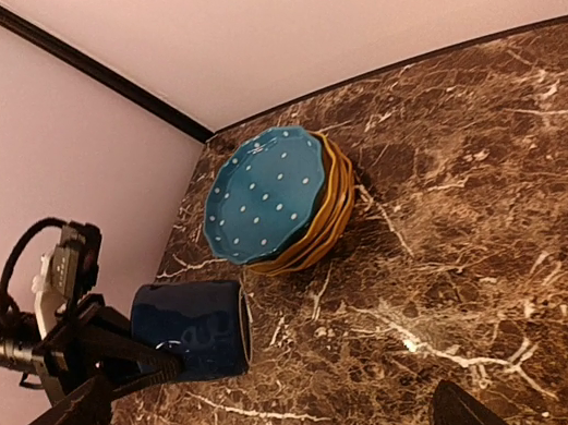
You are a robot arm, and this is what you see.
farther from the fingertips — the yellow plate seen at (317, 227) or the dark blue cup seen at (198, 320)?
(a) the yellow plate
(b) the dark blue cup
a
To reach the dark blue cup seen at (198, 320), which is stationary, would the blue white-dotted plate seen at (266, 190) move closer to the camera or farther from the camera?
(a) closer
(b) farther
a
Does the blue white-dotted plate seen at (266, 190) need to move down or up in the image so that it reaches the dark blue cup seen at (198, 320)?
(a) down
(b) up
a
